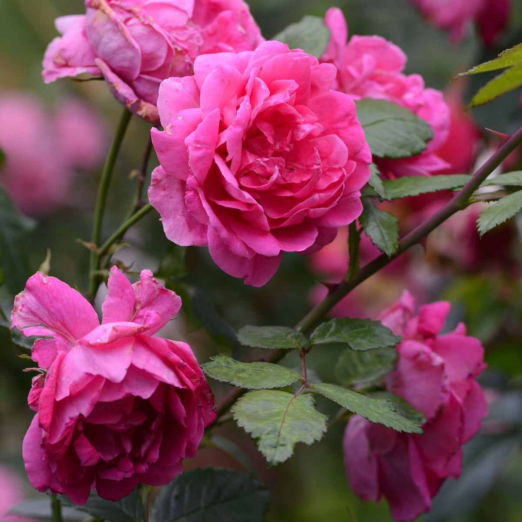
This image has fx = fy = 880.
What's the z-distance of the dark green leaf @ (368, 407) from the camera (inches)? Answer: 12.1 in
